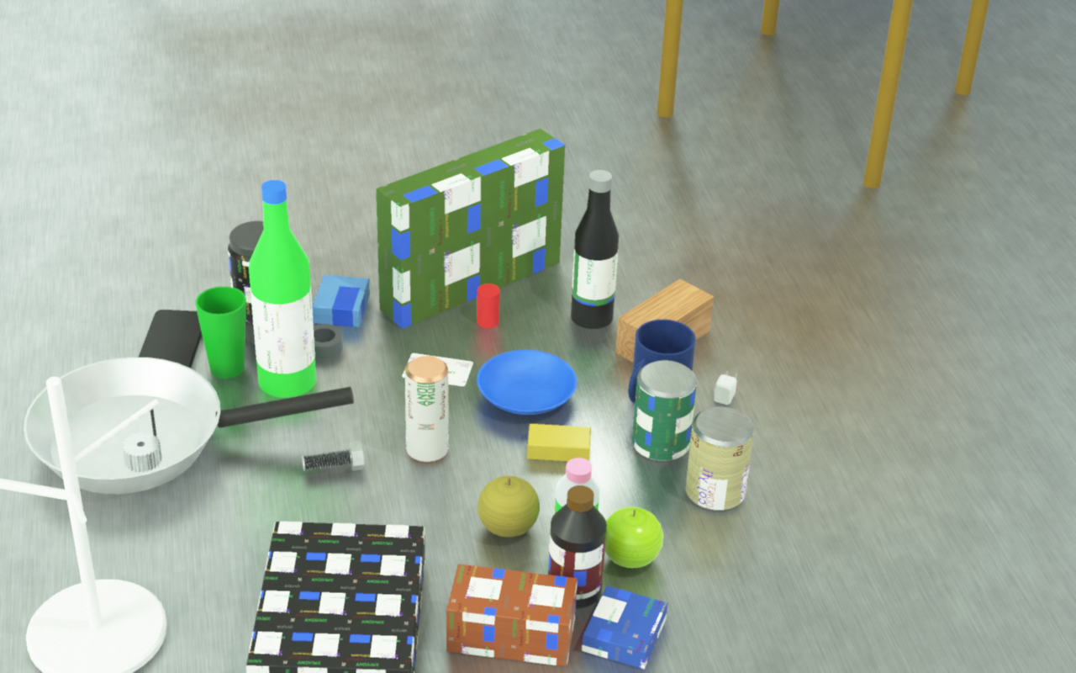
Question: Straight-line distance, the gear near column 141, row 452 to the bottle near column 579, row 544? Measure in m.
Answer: 0.49 m

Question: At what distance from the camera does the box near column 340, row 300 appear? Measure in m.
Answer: 2.38 m

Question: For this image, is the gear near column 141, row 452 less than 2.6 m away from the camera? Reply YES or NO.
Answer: YES

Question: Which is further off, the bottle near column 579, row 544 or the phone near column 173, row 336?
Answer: the phone

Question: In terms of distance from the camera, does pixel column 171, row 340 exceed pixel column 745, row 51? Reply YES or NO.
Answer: NO

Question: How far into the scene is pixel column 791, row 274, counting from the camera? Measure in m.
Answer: 2.52 m

